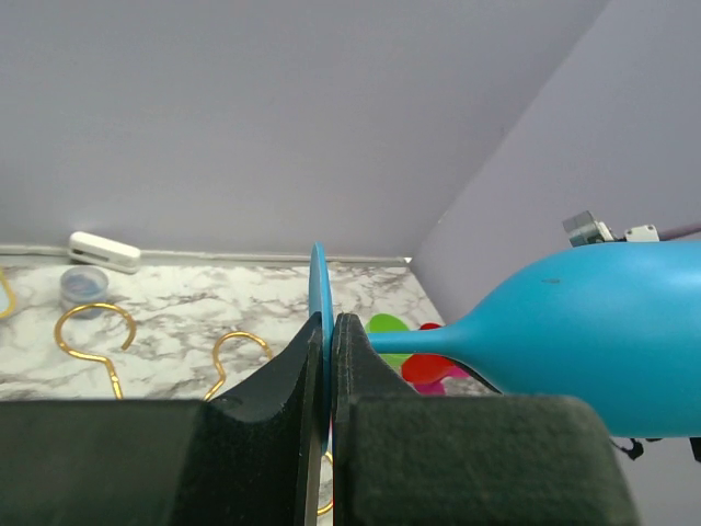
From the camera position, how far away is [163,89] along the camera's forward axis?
1.884ft

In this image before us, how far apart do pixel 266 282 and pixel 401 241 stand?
39.0cm

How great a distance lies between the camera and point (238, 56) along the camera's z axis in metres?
0.582

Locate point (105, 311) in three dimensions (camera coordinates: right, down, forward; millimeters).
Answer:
(-375, 65, 641)

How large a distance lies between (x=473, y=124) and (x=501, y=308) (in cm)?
80.1

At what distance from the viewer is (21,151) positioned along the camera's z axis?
0.559 metres

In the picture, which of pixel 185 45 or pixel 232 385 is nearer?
pixel 185 45

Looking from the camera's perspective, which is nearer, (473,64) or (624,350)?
(624,350)

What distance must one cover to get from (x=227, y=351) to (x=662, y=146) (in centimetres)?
79.1

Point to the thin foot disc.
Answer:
(319,296)

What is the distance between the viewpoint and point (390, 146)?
32.52 inches

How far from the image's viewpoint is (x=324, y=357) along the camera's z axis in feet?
0.360

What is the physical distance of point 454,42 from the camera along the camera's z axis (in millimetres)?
706

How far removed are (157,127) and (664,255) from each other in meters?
0.634

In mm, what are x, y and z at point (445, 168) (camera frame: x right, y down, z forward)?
(199, -220, 941)

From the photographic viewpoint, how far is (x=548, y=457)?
3.1 cm

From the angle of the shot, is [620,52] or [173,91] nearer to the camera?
[173,91]

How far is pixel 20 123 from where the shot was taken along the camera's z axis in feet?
1.753
